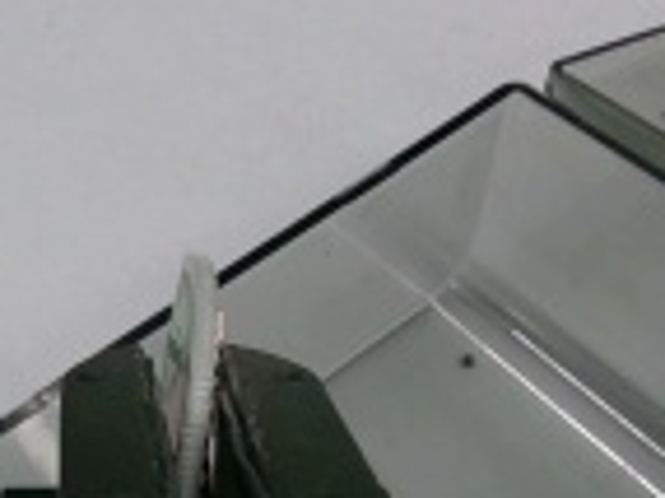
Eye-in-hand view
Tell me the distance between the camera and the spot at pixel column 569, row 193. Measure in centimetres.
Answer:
Maybe 17.0 centimeters.
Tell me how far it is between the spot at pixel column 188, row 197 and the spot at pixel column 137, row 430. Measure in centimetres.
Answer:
Just about 12.7 centimeters.
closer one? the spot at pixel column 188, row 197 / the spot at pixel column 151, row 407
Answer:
The spot at pixel column 151, row 407, by the look of it.
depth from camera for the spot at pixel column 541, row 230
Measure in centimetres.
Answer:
Roughly 18.1 centimeters.
